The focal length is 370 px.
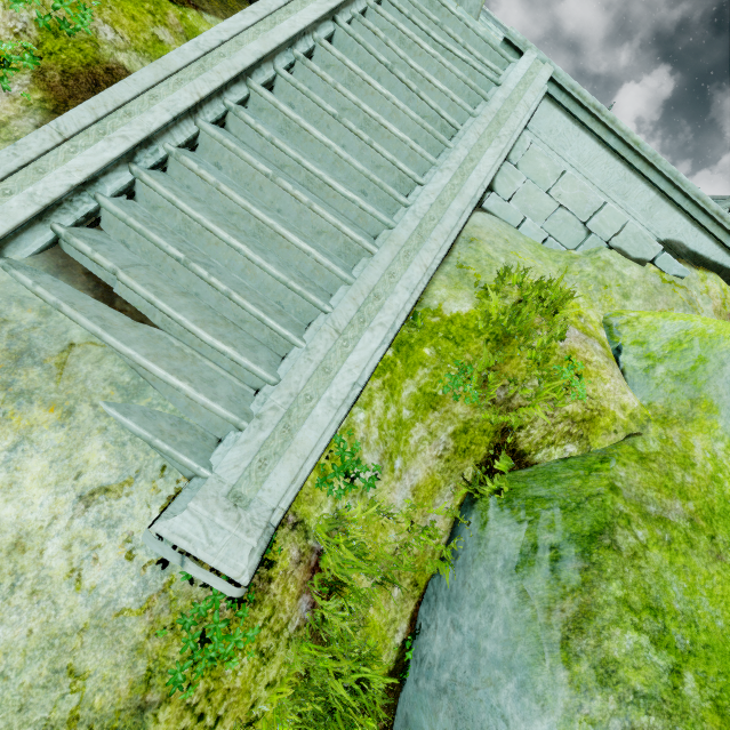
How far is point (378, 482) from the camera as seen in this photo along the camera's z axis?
141 inches

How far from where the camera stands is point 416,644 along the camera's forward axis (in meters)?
3.61

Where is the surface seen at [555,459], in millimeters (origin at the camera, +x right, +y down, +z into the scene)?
(2064, 1027, 3962)

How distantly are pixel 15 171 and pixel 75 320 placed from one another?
45.9 inches

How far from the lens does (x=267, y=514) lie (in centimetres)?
245

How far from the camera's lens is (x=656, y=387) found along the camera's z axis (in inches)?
175

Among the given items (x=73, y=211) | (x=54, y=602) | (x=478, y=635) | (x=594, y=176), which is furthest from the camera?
(x=594, y=176)

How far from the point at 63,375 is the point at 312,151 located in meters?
3.07

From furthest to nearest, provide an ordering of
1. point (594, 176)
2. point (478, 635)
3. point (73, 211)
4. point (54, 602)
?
point (594, 176) > point (478, 635) > point (73, 211) > point (54, 602)

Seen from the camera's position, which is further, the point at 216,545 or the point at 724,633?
the point at 724,633

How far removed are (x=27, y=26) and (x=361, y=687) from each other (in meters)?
6.21

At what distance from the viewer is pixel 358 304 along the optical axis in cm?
317

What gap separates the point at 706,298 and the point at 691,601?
17.1 ft

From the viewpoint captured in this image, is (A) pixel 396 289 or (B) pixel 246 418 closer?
(B) pixel 246 418

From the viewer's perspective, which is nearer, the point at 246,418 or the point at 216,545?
the point at 216,545

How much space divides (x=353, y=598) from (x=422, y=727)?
125 cm

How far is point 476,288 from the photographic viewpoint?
180 inches

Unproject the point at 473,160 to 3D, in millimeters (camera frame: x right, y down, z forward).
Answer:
(1268, -2390, 4272)

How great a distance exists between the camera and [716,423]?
4286 mm

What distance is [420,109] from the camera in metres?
4.57

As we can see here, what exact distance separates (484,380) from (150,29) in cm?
493

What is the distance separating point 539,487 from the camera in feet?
12.0

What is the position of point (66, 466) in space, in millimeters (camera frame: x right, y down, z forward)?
(-1871, 638, 2291)
